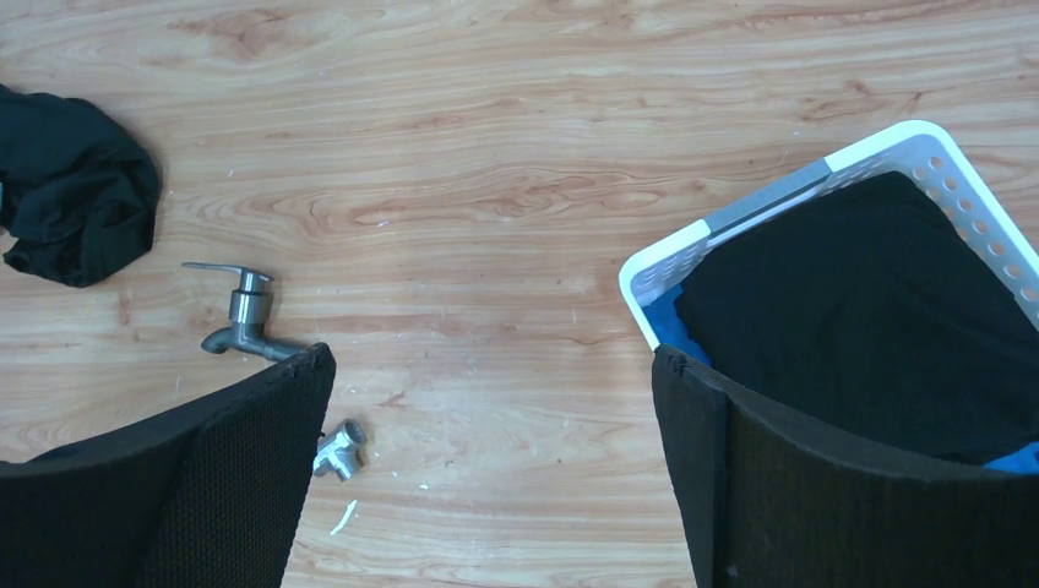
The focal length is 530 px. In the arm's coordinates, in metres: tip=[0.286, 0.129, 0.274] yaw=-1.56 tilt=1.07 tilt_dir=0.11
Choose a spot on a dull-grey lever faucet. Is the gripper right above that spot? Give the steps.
Dull-grey lever faucet: pixel (243, 336)
Going straight down, the gripper lands at: (572, 381)
Offset right in the picture ≈ -0.272 m
Offset up in the picture ≈ 0.038 m
Picture right, in the arm's axes = (cos(yaw), sin(yaw)) = (cos(-1.56), sin(-1.56)) = (0.011, -1.000)
Picture up, in the arm's axes = (-sin(yaw), cos(yaw)) = (1.000, 0.011)
Move = offset right × picture right + offset up × picture up = -0.272 × (0.011, -1.000) + 0.038 × (1.000, 0.011) = (0.035, 0.272) m
Target = tip + move = (0.286, 0.129) + (0.035, 0.272) = (0.321, 0.401) m
Distance to move = √(0.035² + 0.272²) = 0.274 m
Lined up (within 0.02 m)? 0.274 ≥ 0.02, so no
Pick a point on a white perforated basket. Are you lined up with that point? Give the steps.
White perforated basket: pixel (914, 150)
Going straight down, the gripper lands at: (572, 381)
Offset right in the picture ≈ 0.213 m
Offset up in the picture ≈ 0.132 m
Picture right, in the arm's axes = (cos(yaw), sin(yaw)) = (cos(-1.56), sin(-1.56)) = (0.011, -1.000)
Picture up, in the arm's axes = (-sin(yaw), cos(yaw)) = (1.000, 0.011)
Move = offset right × picture right + offset up × picture up = 0.213 × (0.011, -1.000) + 0.132 × (1.000, 0.011) = (0.134, -0.212) m
Target = tip + move = (0.286, 0.129) + (0.134, -0.212) = (0.420, -0.083) m
Distance to move = √(0.134² + (-0.212)²) = 0.251 m
Lined up (within 0.02 m)? 0.251 ≥ 0.02, so no
